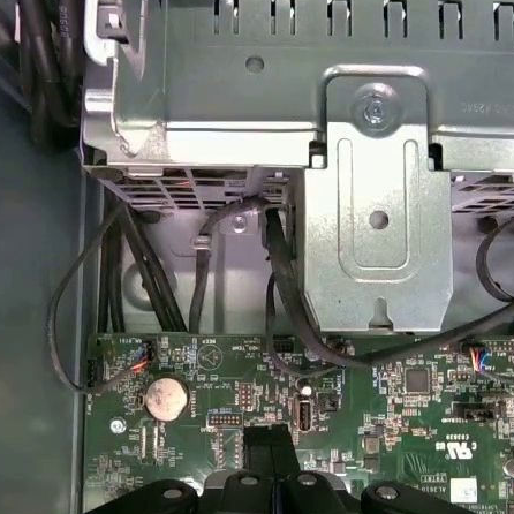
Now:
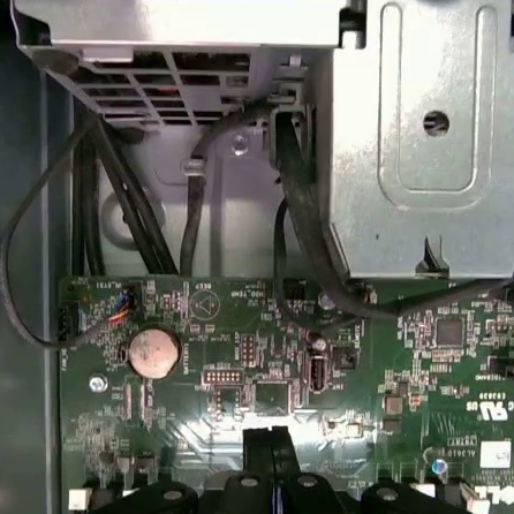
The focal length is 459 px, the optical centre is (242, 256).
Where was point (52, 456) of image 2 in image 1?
[76, 491]
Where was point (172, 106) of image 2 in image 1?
[186, 197]
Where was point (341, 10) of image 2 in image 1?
[310, 142]
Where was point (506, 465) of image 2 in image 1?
[473, 500]
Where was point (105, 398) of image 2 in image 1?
[123, 439]
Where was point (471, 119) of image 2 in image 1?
[404, 216]
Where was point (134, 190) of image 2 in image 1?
[152, 261]
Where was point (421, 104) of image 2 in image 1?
[367, 207]
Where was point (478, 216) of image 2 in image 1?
[412, 285]
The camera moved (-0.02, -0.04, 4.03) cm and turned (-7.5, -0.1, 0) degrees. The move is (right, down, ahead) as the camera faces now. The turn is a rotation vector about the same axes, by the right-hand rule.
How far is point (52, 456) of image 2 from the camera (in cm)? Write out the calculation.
In image 1: (76, 491)
Lens distortion: small
Corrected for the turn = (76, 491) rotated by (7.5, 0.1, 0) degrees = (86, 419)
Disparity in y = 419 - 456 = -37 px
Pixels from centre = 419 - 256 = 163 px
Depth = (focal length * move down - pixels from centre * move ahead) / disparity = (459 * (-0.04) - 163 * 4.03) / (-37) = (-18.36 - 656.89) / (-37) = -675.25 / (-37) = 18.2 cm
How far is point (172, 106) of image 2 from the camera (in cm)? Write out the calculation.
In image 1: (186, 197)
Lens distortion: small
Corrected for the turn = (186, 197) rotated by (7.5, 0.1, 0) degrees = (185, 135)
Disparity in y = 135 - 106 = 29 px
Pixels from centre = 135 - 256 = -121 px
Depth = (focal length * move down - pixels from centre * move ahead) / disparity = (459 * (-0.04) - (-121) * 4.03) / 29 = (-18.36 - (-487.63)) / 29 = 469.27 / 29 = 16.2 cm
